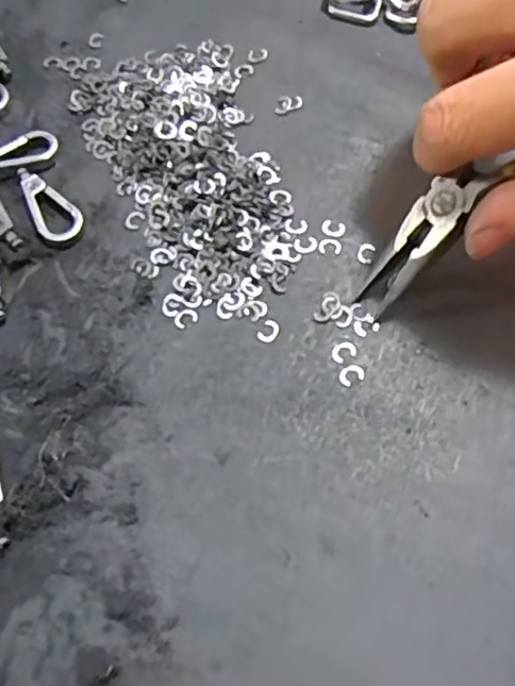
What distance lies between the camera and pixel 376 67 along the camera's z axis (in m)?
0.253

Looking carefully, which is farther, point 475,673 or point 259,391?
point 259,391

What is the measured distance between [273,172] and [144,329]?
78 mm

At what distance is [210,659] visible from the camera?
0.174m

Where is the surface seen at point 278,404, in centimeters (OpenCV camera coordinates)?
(0.6, 1.9, 20.2)

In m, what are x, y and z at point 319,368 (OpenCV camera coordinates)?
(0.020, 0.008, 0.207)

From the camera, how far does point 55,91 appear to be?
0.254 metres

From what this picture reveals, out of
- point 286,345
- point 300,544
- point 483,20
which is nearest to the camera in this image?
point 483,20

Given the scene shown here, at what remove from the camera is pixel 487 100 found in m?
0.156

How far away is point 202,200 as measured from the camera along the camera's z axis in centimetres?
22.2

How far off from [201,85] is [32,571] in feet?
0.603

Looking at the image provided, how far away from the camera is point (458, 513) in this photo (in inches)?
7.48

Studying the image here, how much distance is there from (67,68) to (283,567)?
213 mm

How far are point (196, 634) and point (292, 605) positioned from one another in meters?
0.027

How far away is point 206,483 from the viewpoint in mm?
192

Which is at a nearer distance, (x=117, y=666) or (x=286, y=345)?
(x=117, y=666)

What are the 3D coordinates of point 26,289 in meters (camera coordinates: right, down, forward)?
(-0.080, -0.018, 0.217)

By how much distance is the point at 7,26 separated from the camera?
0.270 metres

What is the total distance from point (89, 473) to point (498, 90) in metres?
0.154

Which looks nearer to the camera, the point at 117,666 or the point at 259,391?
the point at 117,666

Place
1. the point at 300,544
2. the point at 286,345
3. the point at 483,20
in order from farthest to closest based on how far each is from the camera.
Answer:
the point at 286,345 > the point at 300,544 > the point at 483,20

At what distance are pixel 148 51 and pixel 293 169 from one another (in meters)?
0.086

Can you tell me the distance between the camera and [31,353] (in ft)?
0.683
